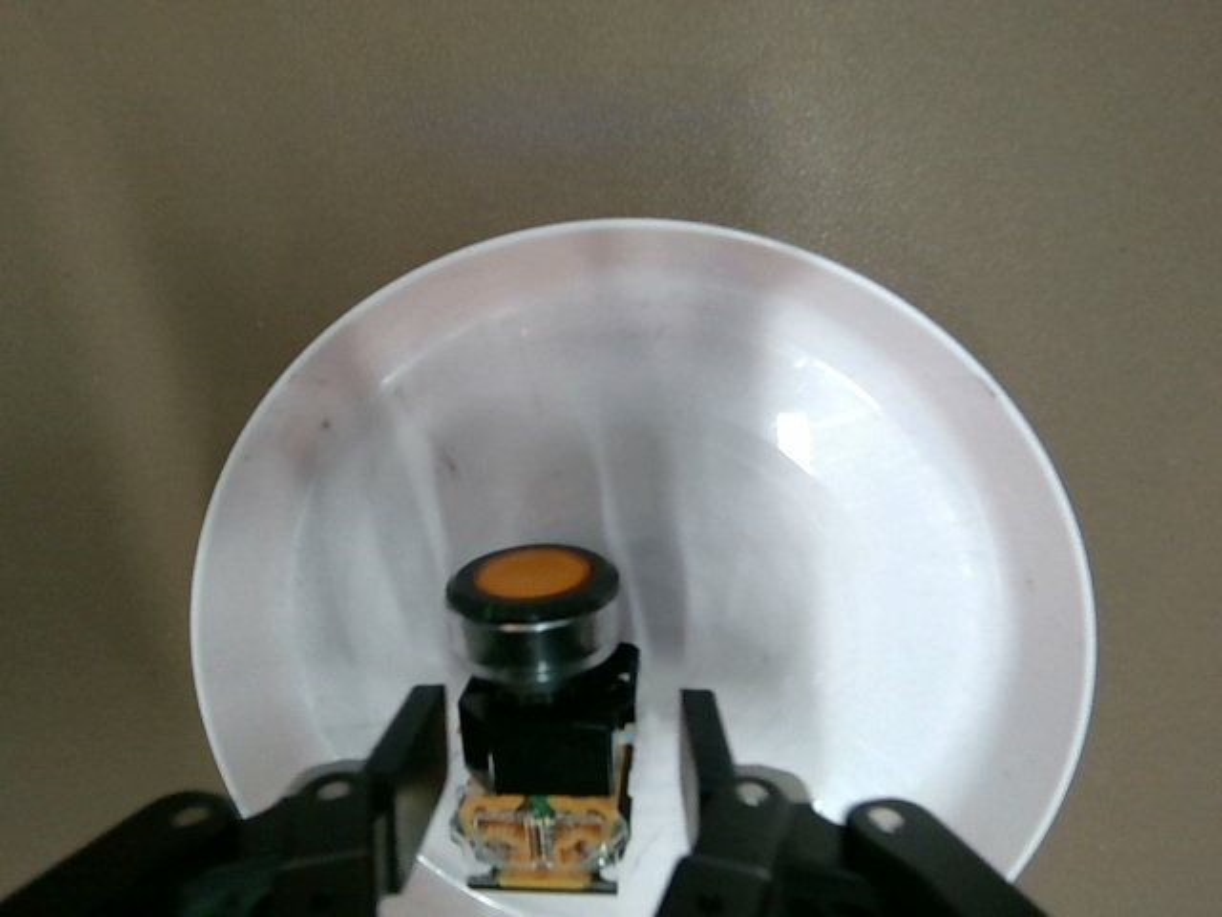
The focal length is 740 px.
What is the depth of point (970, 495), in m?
0.15
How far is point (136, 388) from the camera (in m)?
0.16
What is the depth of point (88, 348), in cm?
15.9
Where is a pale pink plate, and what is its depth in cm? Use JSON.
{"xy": [862, 537], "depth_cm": 15.5}
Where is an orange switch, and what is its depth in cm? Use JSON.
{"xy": [533, 629], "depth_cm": 13.5}
